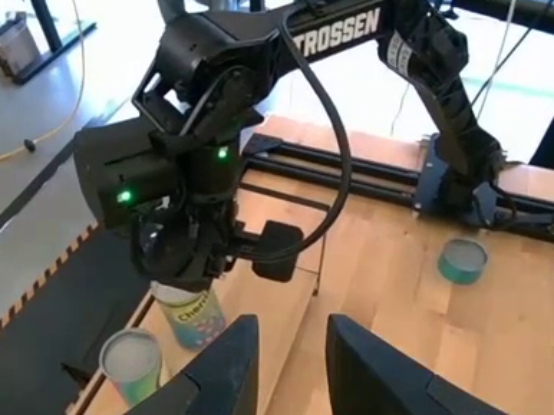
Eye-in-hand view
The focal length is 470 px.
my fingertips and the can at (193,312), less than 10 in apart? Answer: No.
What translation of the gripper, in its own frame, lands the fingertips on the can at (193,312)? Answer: Left by 3.0 in, down by 7.8 in, forward by 15.5 in.
